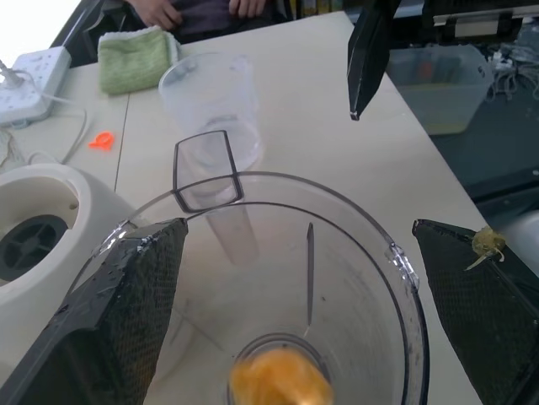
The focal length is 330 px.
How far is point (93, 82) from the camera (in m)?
0.562
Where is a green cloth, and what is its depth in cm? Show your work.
Position in the image: (133, 62)
Opposite edges: (99, 65), (170, 58)
Span in the image = sqrt((170 - 99)^2 + (65 - 58)^2) = 71 px
Physical span: about 11.8 cm
Depth = focal length * physical span / span in the image = 330 * 11.8 / 71 = 54.8 cm
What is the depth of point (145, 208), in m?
0.149
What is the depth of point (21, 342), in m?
0.174
